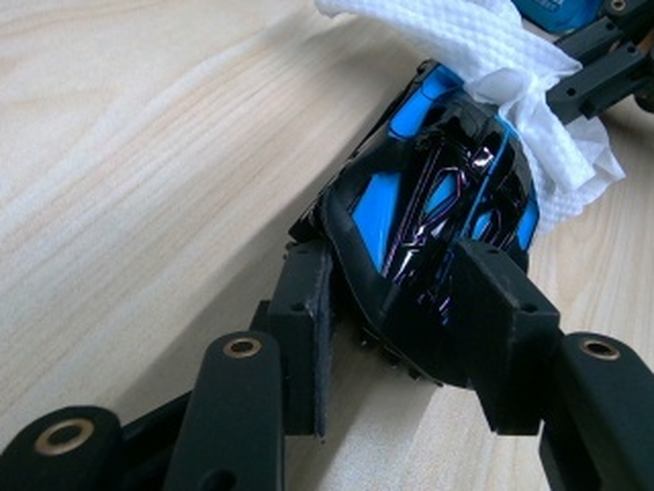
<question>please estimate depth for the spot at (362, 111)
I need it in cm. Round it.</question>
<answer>about 17 cm</answer>
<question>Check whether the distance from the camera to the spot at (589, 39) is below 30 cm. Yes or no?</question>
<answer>yes</answer>
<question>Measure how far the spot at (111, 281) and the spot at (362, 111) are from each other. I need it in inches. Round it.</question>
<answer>about 4 in</answer>
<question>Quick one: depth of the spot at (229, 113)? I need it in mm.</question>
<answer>about 146 mm</answer>
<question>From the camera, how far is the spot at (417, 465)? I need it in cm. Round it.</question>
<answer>about 11 cm</answer>
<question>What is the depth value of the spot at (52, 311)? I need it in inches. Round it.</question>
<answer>about 4 in</answer>
